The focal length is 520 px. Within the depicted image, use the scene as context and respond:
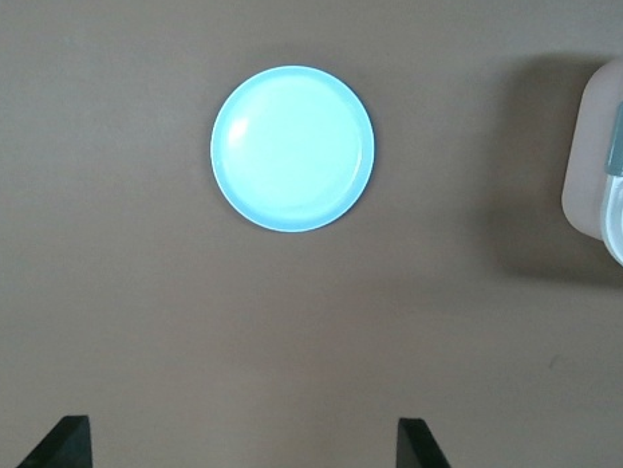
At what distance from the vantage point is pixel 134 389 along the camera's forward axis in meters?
0.651

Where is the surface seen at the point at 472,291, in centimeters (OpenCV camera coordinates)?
(19.4, 7.0, 64.0)

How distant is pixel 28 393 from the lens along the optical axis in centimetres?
64.9

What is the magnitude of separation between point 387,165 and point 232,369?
31.6cm

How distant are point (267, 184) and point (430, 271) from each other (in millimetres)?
222

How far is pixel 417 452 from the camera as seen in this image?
12.8cm

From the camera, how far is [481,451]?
26.48 inches

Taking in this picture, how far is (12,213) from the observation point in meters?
0.614

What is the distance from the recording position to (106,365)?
0.645m

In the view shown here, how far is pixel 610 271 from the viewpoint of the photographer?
640 mm

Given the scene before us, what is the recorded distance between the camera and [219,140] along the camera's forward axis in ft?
1.945

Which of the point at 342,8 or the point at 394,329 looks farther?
the point at 394,329

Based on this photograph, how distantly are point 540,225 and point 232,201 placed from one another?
36.4 cm

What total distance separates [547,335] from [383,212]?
254 millimetres

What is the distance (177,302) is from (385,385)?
0.922 feet

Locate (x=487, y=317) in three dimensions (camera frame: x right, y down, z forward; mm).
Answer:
(213, 102, 645)

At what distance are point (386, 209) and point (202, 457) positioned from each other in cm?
40.0

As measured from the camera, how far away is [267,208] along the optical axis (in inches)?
24.12

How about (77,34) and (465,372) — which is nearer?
(77,34)

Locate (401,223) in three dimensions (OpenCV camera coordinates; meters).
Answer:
(0.106, -0.012, 0.626)
